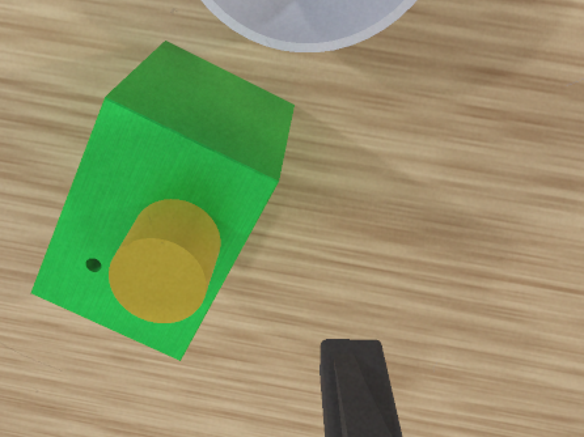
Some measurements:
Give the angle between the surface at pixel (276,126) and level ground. approx. 90 degrees
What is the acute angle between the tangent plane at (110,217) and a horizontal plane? approx. 0 degrees
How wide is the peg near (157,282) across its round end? approx. 2.8 centimeters
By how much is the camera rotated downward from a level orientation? approx. 63 degrees
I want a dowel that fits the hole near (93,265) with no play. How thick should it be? approx. 0.5 centimeters
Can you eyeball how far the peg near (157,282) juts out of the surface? approx. 2.5 centimeters
